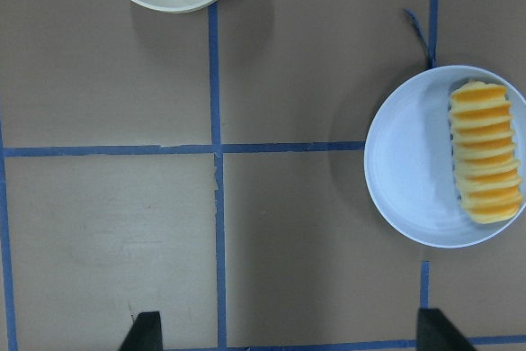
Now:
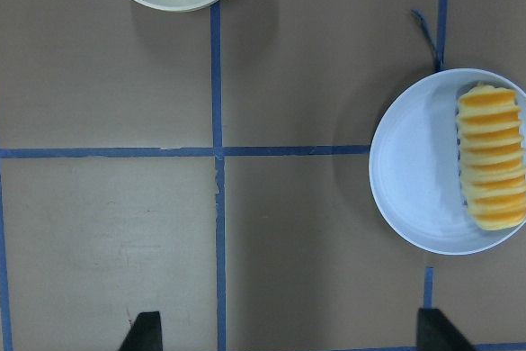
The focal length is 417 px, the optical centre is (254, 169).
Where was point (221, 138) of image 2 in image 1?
[220, 135]
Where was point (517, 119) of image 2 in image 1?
[508, 113]
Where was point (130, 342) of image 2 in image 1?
on the gripper
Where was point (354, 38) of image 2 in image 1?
[348, 37]
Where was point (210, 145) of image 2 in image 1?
[209, 142]
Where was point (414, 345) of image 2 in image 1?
[412, 339]
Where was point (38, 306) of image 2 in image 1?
[41, 302]
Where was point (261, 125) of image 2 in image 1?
[258, 122]
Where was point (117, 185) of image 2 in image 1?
[118, 182]
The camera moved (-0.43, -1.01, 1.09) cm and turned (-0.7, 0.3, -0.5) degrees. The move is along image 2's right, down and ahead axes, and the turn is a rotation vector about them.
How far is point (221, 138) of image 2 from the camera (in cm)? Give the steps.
Match in image 1: (220, 135)
Lens distortion: small
With the camera's turn undone = (220, 135) rotated by (0.7, -0.3, 0.5) degrees = (218, 130)
Parallax in y = 130 - 138 = -8 px, too small to triangulate
Estimated depth ≈ 45.5 cm
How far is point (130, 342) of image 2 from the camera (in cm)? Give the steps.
Match in image 1: it moves with the camera, so can't triangulate
Estimated depth ≈ 12.3 cm
